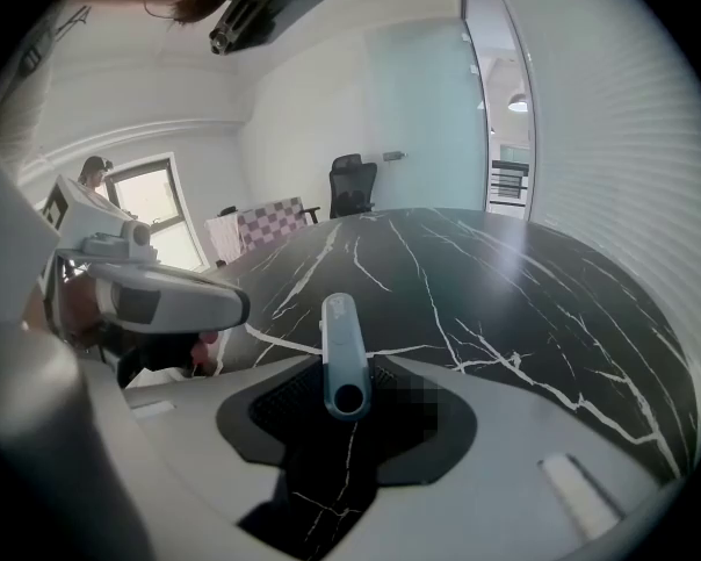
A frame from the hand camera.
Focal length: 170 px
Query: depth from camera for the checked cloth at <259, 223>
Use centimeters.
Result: About 119.9 centimeters
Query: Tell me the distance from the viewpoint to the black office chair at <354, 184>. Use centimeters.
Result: About 159.4 centimeters
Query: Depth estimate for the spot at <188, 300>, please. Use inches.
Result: About 3.0 inches
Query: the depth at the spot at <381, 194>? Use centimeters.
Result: About 163.0 centimeters
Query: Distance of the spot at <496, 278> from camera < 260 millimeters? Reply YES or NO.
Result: YES
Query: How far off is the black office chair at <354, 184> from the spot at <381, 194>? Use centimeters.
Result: About 28.8 centimeters
